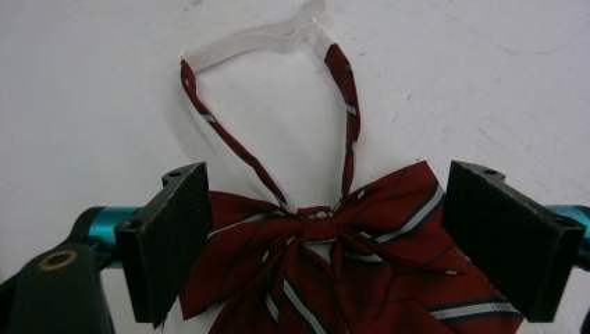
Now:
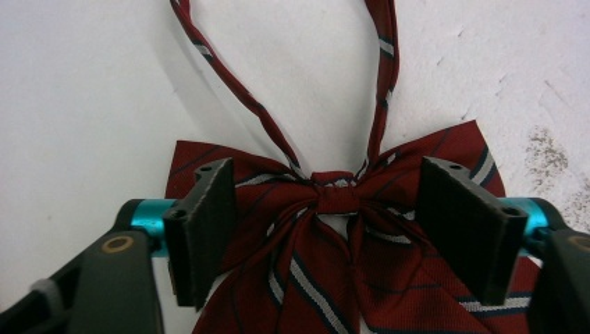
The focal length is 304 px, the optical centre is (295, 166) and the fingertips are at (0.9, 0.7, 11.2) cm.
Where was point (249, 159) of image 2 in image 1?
[245, 201]
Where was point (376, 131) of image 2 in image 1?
[346, 172]
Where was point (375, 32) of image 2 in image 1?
[342, 99]
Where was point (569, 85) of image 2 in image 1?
[497, 131]
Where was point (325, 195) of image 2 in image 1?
[308, 225]
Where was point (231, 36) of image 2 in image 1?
[229, 107]
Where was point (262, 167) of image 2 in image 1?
[256, 208]
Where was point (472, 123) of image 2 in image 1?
[423, 163]
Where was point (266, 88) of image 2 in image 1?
[258, 145]
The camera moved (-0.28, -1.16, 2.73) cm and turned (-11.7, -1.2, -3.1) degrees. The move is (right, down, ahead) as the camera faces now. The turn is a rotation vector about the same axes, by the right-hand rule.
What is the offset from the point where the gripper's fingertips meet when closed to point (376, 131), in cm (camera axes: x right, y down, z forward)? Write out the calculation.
Same point in image 1: (346, 172)
Lens distortion: small
With the camera's turn undone = (346, 172) rotated by (11.7, 1.2, 3.1) degrees = (355, 112)
Disparity in x = 355 − 376 = -21 px
Pixels from centre = 355 − 295 = 60 px
Depth = (focal length × move right − pixels from centre × move ahead) ÷ disparity = (304 × (-0.28) − 60 × 2.73) ÷ (-21) = (-85.12 − 163.8) ÷ (-21) = -248.92 ÷ (-21) = 11.9 cm
Right of the camera = (x − centre x) × depth ÷ focal length = (376 − 295) × 11.9 ÷ 304 = 3.2 cm
Down from the camera = (y − centre y) × depth ÷ focal length = (131 − 166) × 11.9 ÷ 304 = -1.4 cm
From the fingertips = (right, down, depth) − fingertips = (3.2, -1.4, 11.9) − (0.9, 0.7, 11.2) = (2.3, -2.1, 0.7) cm
Between the fingers? maybe
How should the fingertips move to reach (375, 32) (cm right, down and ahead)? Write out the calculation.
Same point in image 1: (342, 99)
Lens distortion: small
With the camera's turn undone = (342, 99) rotated by (11.7, 1.2, 3.1) degrees = (358, 33)
Disparity in x = 358 − 375 = -17 px
Pixels from centre = 358 − 295 = 63 px
Depth = (focal length × move right − pixels from centre × move ahead) ÷ disparity = (304 × (-0.28) − 63 × 2.73) ÷ (-17) = (-85.12 − 171.99) ÷ (-17) = -257.11 ÷ (-17) = 15.1 cm
Right of the camera = (x − centre x) × depth ÷ focal length = (375 − 295) × 15.1 ÷ 304 = 4.0 cm
Down from the camera = (y − centre y) × depth ÷ focal length = (32 − 166) × 15.1 ÷ 304 = -6.7 cm
From the fingertips = (right, down, depth) − fingertips = (4.0, -6.7, 15.1) − (0.9, 0.7, 11.2) = (3.1, -7.4, 3.9) cm
Between the fingers? no
